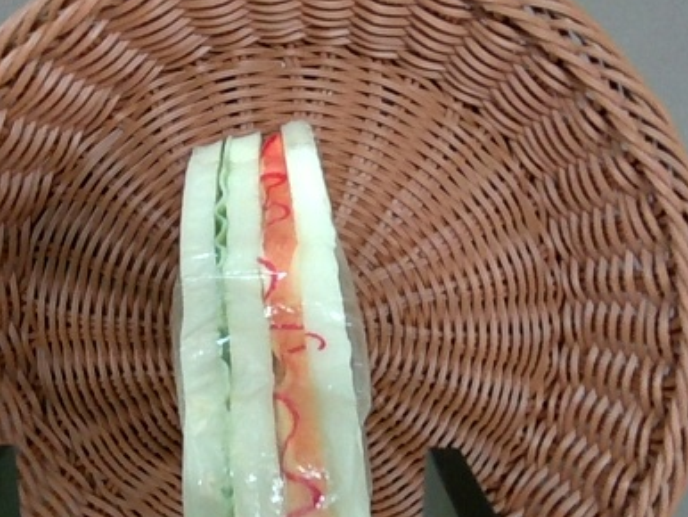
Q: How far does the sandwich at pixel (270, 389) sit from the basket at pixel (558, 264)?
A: Approximately 14.8cm.
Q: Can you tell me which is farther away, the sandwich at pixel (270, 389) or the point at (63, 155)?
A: The point at (63, 155) is further.
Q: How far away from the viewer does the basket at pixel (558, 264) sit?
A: It's 28.8cm away.
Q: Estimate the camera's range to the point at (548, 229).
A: Depth: 28.4cm.
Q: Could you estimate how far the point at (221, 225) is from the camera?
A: That's 22.3cm.
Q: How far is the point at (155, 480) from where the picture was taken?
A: The point at (155, 480) sits about 28.4cm away.
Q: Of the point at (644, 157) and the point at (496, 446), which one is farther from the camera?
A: It would be the point at (496, 446).
